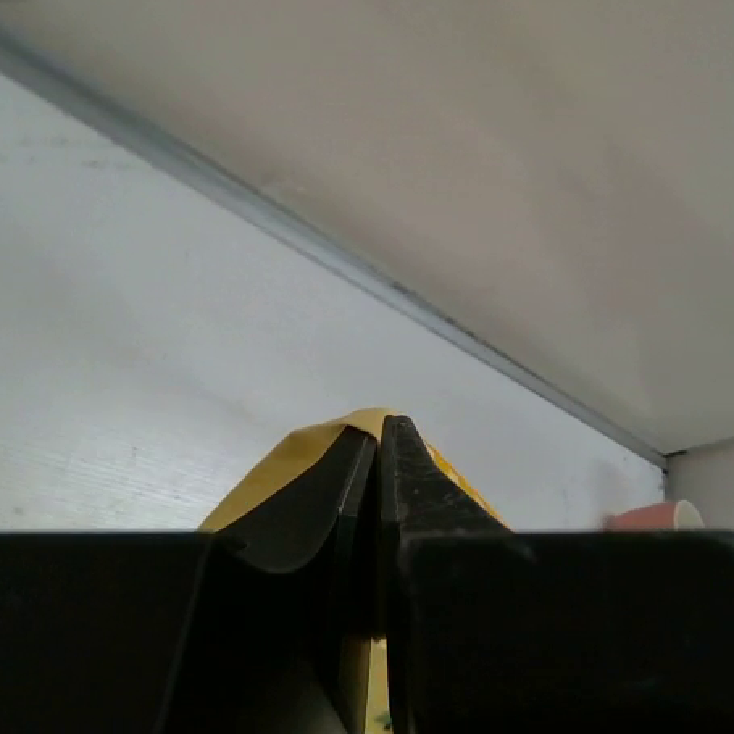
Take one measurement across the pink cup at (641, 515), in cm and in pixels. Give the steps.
Real size: about 11.4 cm
Edges: (608, 517), (698, 514)
Size in pixels = sqrt((698 - 608)^2 + (517 - 514)^2) = 90 px
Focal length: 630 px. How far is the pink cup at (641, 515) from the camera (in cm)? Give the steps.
Distance = focal length * real size / size in pixels = 630 * 11.4 / 90 = 79.8 cm
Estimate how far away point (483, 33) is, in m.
0.444
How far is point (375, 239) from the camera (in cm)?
65.6
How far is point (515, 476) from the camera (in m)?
0.747
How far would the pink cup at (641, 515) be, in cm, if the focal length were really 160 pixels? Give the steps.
Distance = focal length * real size / size in pixels = 160 * 11.4 / 90 = 20.3 cm
